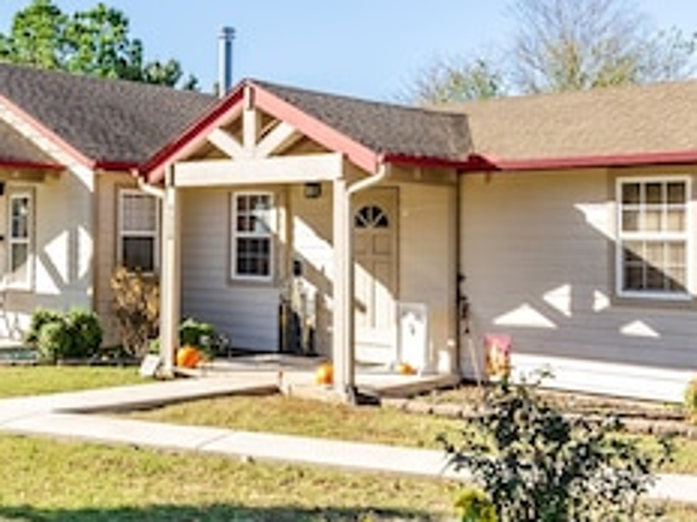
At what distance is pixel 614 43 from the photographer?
1056 inches

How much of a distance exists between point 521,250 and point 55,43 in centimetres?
2436

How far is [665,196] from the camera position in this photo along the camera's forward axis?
1140 centimetres

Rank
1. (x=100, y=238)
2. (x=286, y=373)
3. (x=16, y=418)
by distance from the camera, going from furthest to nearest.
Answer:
(x=100, y=238)
(x=286, y=373)
(x=16, y=418)

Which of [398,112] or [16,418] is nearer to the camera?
[16,418]

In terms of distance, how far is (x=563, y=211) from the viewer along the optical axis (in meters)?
12.0

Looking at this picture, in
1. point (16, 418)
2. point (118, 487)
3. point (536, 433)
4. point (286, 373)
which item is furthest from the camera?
point (286, 373)

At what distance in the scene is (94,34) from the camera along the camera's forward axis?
3265 cm

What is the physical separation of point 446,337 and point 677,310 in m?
2.93

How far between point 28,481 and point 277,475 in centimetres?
180

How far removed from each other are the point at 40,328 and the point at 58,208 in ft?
6.46

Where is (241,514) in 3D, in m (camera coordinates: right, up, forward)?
(-0.67, -1.57, 6.53)

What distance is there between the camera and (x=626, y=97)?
1283 cm

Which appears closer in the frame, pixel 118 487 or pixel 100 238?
pixel 118 487

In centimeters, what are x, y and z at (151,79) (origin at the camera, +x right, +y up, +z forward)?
(-672, 623, 3387)

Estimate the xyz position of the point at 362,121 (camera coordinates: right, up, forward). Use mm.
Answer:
(160, 1710, 12136)

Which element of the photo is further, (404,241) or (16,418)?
(404,241)

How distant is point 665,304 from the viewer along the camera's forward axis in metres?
11.4

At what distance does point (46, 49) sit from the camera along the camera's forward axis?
3237 centimetres

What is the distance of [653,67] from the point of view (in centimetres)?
2622

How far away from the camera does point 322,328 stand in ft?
47.0

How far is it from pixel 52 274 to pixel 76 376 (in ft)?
10.1

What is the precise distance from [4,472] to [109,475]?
0.79 metres
